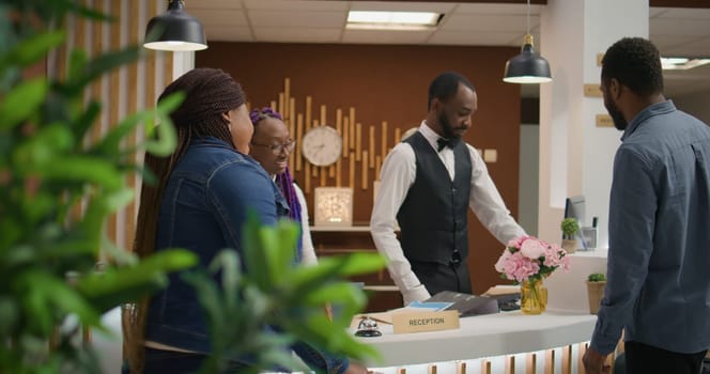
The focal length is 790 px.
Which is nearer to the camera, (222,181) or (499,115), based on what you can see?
(222,181)

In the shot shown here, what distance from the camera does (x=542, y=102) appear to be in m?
6.19

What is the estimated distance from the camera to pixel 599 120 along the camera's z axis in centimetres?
529

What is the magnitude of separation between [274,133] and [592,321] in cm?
143

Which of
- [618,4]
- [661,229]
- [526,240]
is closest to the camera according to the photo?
[661,229]

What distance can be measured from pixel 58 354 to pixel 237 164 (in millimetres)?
1126

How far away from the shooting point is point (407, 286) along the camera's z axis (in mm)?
3412

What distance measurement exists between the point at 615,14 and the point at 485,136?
10.8 feet

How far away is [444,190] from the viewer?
12.3ft

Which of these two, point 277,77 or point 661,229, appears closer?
point 661,229

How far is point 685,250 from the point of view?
89.1 inches

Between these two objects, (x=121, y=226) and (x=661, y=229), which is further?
(x=121, y=226)

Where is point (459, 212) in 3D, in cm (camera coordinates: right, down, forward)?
(50, 12, 378)

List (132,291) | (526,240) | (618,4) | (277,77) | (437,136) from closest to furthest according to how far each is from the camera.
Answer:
(132,291) → (526,240) → (437,136) → (618,4) → (277,77)

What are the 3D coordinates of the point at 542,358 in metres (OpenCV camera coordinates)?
(0.70, 0.64, 2.96)

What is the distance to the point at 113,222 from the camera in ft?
18.6

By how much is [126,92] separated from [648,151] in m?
4.40

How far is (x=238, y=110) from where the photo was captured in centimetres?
176

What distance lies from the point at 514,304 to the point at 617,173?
1.20 meters

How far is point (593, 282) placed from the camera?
3133mm

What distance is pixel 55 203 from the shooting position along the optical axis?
45cm

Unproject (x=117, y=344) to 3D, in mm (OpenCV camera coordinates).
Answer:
(-690, 457, 2305)

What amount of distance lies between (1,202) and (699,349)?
2.21 metres
